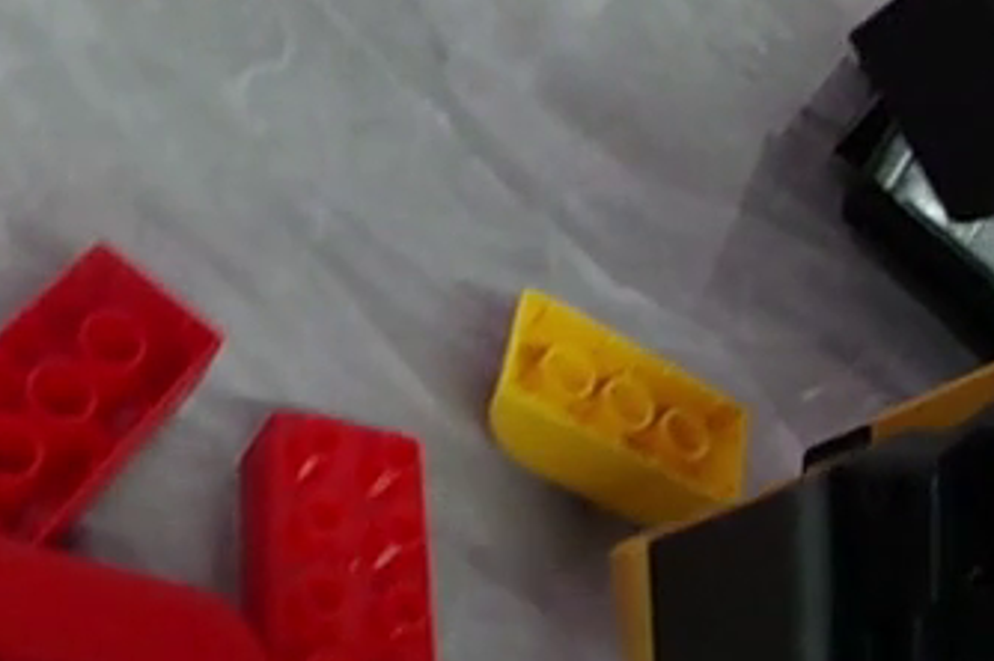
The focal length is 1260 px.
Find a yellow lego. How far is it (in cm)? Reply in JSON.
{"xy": [590, 412], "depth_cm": 27.1}
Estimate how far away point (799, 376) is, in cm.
34.2
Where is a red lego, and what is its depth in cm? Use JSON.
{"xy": [37, 424], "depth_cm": 21.5}
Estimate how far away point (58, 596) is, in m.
0.185
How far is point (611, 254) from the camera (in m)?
0.337
